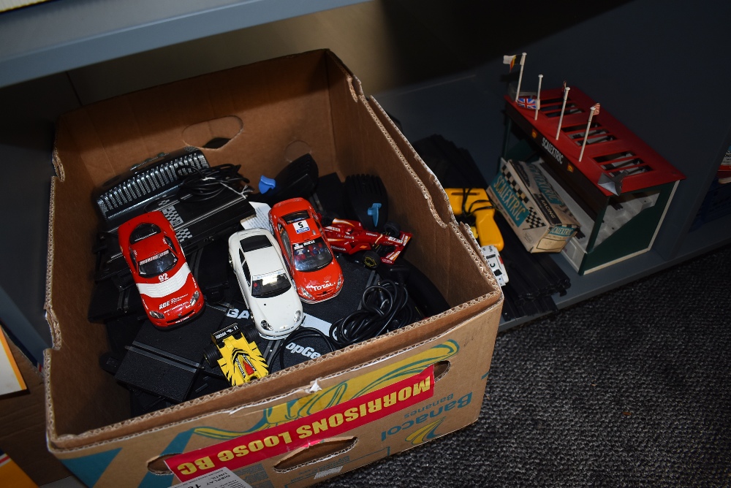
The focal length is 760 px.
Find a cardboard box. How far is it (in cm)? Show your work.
Pixel: (532, 207)
Edges: (500, 162), (563, 247)
Apparent size = √((563 − 500)² + (247 − 162)²) = 106 px
Physical size ≈ 14.2 cm
Distance = focal length × physical size / apparent size = 760 × 14.2 / 106 = 101.8 cm
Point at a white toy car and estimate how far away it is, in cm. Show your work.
Pixel: (265, 283)
Edges: (243, 230), (286, 334)
Apparent size = √((286 − 243)² + (334 − 230)²) = 113 px
Physical size ≈ 12.3 cm
Distance = focal length × physical size / apparent size = 760 × 12.3 / 113 = 82.7 cm
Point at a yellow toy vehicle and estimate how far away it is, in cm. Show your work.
Pixel: (236, 354)
Edges: (213, 333), (262, 377)
Apparent size = √((262 − 213)² + (377 − 333)²) = 66 px
Physical size ≈ 7.0 cm
Distance = focal length × physical size / apparent size = 760 × 7.0 / 66 = 80.6 cm
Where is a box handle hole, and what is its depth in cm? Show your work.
Pixel: (316, 453)
Edges: (274, 467), (357, 438)
Apparent size = √((357 − 274)² + (467 − 438)²) = 88 px
Physical size ≈ 8.9 cm
Distance = focal length × physical size / apparent size = 760 × 8.9 / 88 = 76.9 cm
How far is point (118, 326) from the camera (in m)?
0.87
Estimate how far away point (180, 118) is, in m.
0.97
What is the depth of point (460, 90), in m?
1.37
